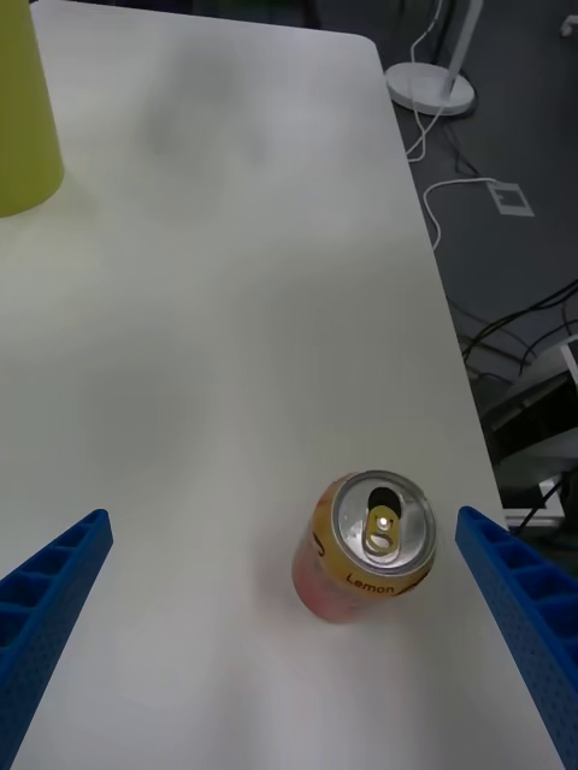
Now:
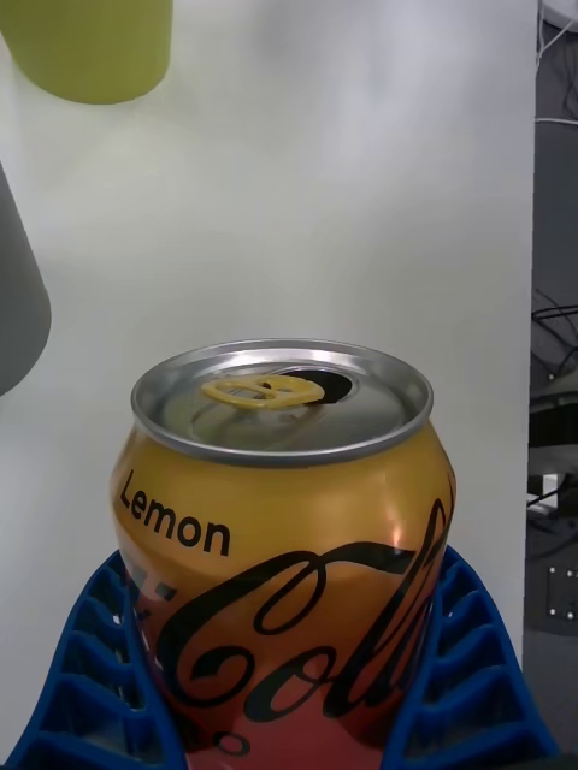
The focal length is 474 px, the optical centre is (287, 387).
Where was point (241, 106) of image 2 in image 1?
[134, 195]
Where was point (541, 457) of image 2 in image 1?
[525, 462]
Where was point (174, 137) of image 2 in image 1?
[74, 231]
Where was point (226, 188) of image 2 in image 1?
[129, 261]
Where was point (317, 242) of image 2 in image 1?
[224, 288]
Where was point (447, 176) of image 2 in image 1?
[337, 212]
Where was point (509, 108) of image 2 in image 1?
[381, 152]
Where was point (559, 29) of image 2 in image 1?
[432, 116]
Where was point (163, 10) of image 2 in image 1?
[43, 129]
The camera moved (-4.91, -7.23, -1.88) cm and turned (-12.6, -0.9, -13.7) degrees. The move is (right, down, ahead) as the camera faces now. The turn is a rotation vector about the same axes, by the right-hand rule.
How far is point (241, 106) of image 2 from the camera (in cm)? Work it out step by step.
Match in image 1: (134, 195)
Lens distortion: small
Corrected for the turn = (134, 195) rotated by (12.6, 0.9, 13.7) degrees = (192, 25)
Shift in y = 25 - 106 = -81 px
Pixels from centre = 25 - 387 = -362 px
Depth = (focal length × move down - pixels from centre × move ahead) / shift = (474 × (-7.23) - (-362) × (-1.88)) / (-81) = (-3427.02 - 680.56) / (-81) = -4107.58 / (-81) = 50.7 cm
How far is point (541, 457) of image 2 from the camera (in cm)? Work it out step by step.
Match in image 1: (525, 462)
Lens distortion: small
Corrected for the turn = (525, 462) rotated by (12.6, 0.9, 13.7) degrees = (517, 412)
Shift in y = 412 - 457 = -45 px
Pixels from centre = 412 - 387 = 25 px
Depth = (focal length × move down - pixels from centre × move ahead) / shift = (474 × (-7.23) - 25 × (-1.88)) / (-45) = (-3427.02 - (-47)) / (-45) = -3380.02 / (-45) = 75.1 cm
